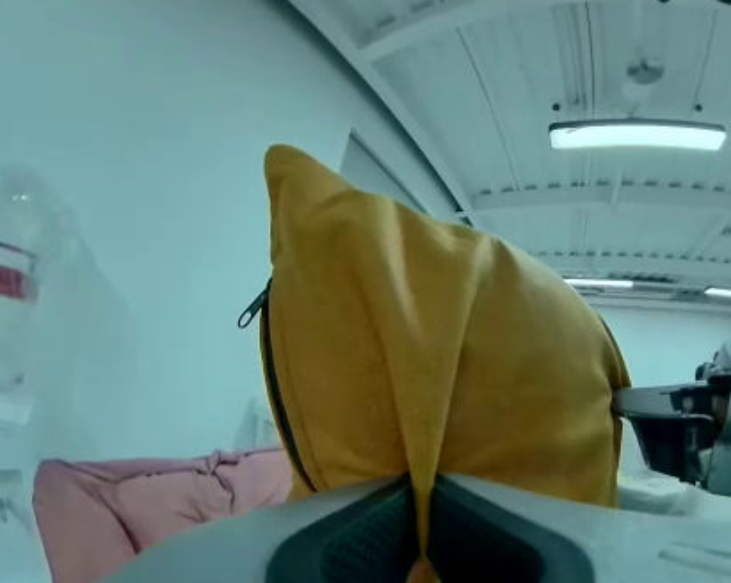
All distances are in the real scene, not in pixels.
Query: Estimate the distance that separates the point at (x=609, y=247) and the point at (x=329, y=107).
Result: about 3.9 m
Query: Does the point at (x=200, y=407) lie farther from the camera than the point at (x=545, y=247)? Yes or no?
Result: no
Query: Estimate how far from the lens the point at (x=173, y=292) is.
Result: about 0.9 m
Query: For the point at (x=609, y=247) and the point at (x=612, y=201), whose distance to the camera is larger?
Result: the point at (x=609, y=247)
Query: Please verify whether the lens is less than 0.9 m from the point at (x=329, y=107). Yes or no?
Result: no
